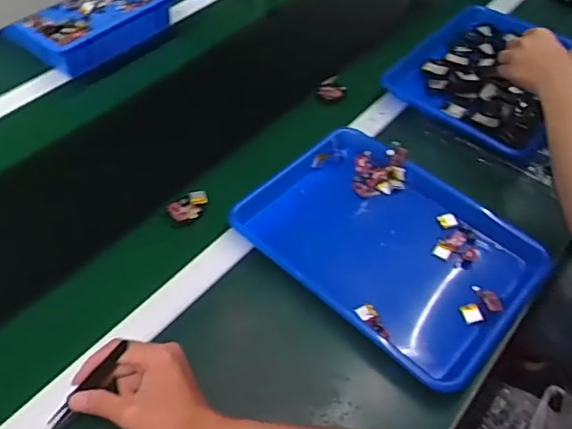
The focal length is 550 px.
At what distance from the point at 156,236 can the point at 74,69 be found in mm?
362

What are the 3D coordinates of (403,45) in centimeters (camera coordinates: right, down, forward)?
(25.1, -36.2, 117.0)

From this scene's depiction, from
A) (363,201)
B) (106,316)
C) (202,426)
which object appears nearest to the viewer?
(202,426)

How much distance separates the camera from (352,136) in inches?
29.98

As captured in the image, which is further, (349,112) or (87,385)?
(349,112)

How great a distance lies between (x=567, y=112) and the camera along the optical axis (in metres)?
0.662

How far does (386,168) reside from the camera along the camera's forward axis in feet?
2.438

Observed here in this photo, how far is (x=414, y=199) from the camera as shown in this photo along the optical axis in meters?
0.729

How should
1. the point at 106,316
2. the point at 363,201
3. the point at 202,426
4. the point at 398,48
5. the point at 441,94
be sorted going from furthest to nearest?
the point at 398,48, the point at 441,94, the point at 363,201, the point at 106,316, the point at 202,426

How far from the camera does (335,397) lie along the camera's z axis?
22.28 inches

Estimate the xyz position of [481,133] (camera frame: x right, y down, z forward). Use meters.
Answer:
(0.273, -0.114, 0.764)

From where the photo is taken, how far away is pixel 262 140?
100.5 cm

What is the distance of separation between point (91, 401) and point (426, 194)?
1.555 feet

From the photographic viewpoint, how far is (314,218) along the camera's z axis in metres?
0.694

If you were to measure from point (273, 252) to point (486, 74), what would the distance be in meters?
0.479

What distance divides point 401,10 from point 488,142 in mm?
586

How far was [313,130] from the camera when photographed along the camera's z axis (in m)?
0.934

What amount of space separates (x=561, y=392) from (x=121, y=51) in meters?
0.892

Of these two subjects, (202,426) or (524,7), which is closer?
(202,426)

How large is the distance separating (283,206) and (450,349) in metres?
0.262

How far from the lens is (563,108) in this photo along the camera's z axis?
674 millimetres

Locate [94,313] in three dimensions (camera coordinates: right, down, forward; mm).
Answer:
(-214, 111, 611)
